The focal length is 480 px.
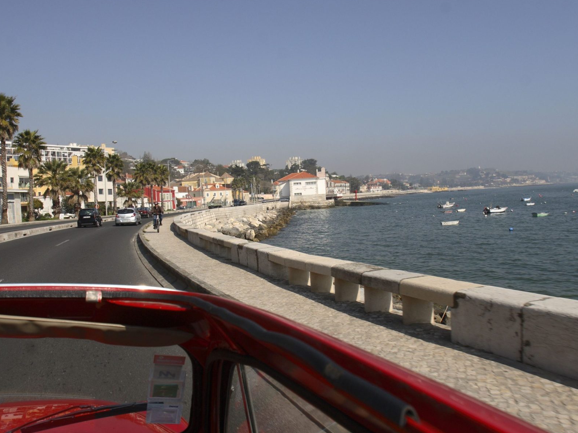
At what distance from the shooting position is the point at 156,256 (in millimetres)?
14559

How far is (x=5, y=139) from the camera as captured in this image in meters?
43.5

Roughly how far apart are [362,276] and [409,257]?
2191 cm

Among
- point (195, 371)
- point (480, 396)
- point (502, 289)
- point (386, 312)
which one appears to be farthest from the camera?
point (386, 312)

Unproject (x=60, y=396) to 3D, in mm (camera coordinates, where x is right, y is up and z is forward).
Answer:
(-1264, -996, 2619)

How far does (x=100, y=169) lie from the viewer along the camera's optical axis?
204 feet

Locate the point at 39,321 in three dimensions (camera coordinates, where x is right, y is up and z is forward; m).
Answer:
(-1.12, -0.47, 2.13)

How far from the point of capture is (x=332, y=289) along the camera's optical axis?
8.89 m

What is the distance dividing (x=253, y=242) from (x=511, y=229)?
37.6 meters

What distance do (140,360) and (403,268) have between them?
72.6 feet

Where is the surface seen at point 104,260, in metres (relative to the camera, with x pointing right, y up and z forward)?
(-5.81, -1.37, 14.92)

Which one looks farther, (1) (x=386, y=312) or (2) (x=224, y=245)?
(2) (x=224, y=245)

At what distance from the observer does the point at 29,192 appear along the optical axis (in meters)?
53.4

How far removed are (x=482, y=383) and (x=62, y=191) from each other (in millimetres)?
60773

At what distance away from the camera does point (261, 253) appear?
10.7 metres

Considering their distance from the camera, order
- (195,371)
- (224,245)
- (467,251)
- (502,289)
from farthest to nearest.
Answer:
(467,251)
(224,245)
(502,289)
(195,371)

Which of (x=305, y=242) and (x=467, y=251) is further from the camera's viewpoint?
(x=305, y=242)

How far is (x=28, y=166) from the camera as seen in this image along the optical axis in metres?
49.4

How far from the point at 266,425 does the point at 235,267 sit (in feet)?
33.5

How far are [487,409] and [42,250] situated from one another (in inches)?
765

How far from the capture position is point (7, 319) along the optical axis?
2.09 m

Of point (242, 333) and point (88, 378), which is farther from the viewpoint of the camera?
point (88, 378)

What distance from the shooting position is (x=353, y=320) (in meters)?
6.49
